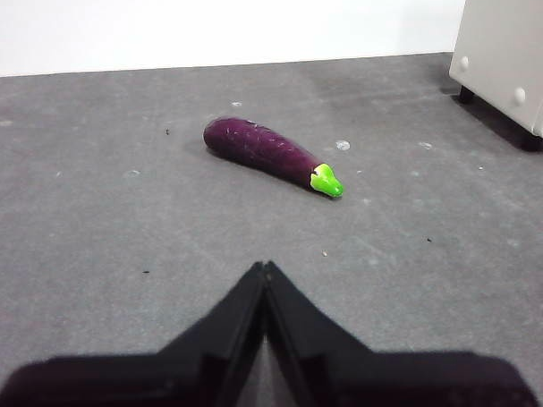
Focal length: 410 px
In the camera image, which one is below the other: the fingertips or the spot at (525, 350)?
The spot at (525, 350)
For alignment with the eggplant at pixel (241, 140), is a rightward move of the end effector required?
No
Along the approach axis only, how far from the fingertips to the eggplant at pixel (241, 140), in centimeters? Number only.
28.9
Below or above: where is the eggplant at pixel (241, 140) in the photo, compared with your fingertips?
Above
